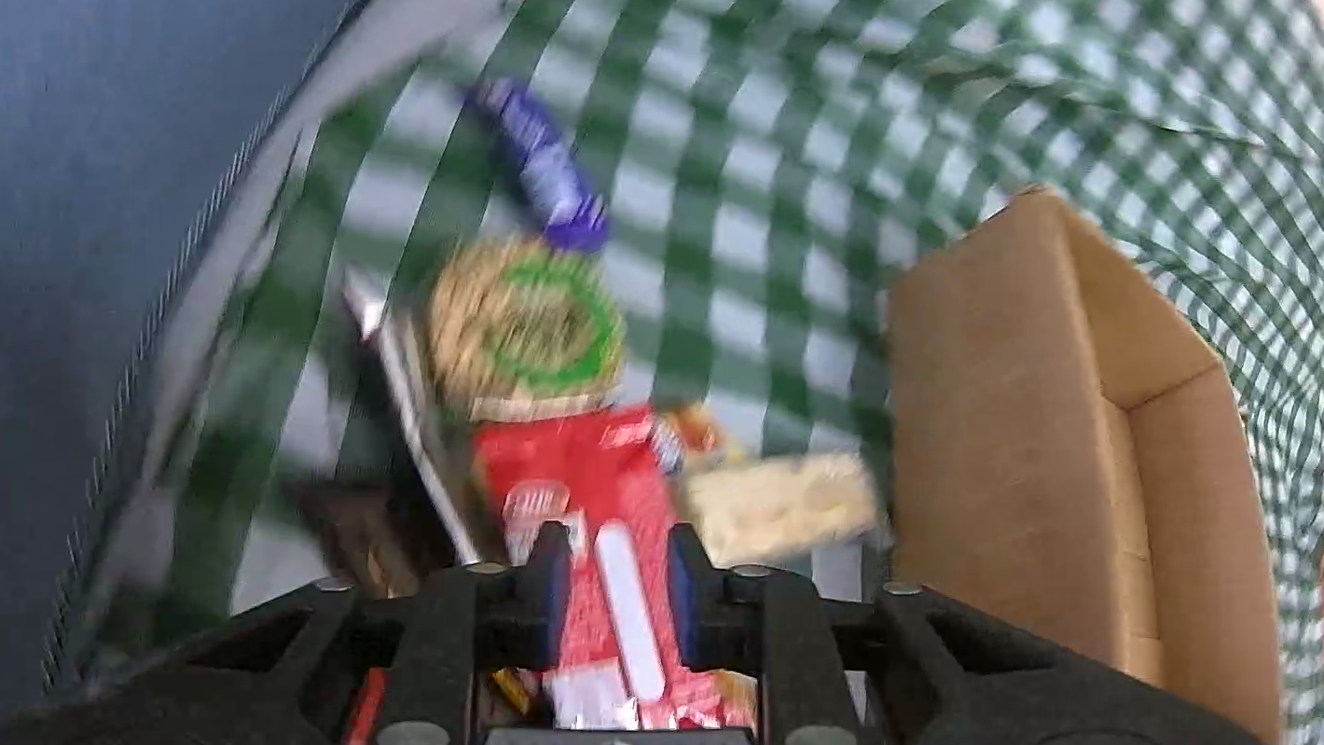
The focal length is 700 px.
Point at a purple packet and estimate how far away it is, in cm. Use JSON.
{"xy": [544, 162], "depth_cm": 29.6}
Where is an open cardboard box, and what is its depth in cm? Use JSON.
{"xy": [1094, 457], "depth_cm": 23.2}
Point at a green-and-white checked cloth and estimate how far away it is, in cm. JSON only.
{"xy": [872, 29], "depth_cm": 43.8}
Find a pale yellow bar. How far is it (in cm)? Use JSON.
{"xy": [779, 509], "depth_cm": 27.8}
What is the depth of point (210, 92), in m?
0.170
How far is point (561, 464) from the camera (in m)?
0.237
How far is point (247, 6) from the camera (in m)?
0.170
